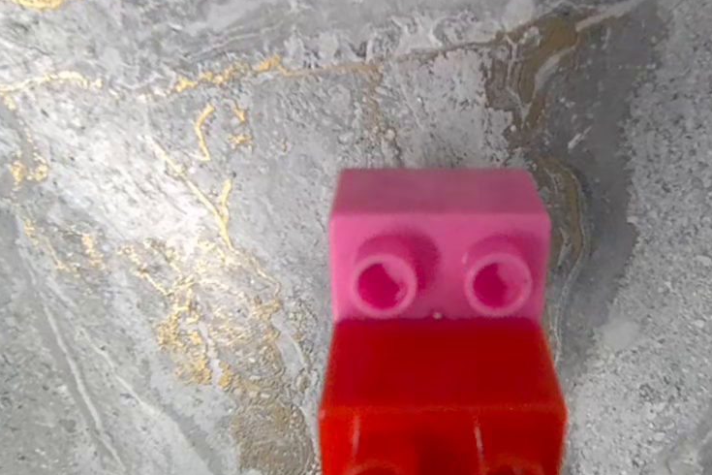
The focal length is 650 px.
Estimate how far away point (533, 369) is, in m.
0.093
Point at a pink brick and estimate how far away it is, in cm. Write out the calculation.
Position in the image: (434, 237)
Opposite edges: (329, 244), (548, 244)
Size in pixels = 548 − 329 = 219 px
True size ≈ 3.4 cm
Distance = focal length × true size / size in pixels = 650 × 3.4 / 219 = 10.1 cm
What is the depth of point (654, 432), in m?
0.237
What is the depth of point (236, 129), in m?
0.180
